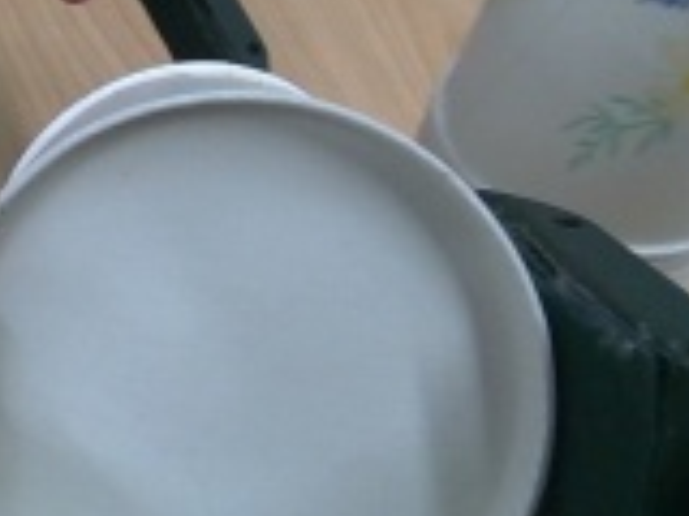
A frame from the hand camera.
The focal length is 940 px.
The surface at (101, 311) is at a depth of 7.9 cm.
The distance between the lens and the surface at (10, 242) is 7.6 cm.
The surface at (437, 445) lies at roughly 8.7 cm from the camera.
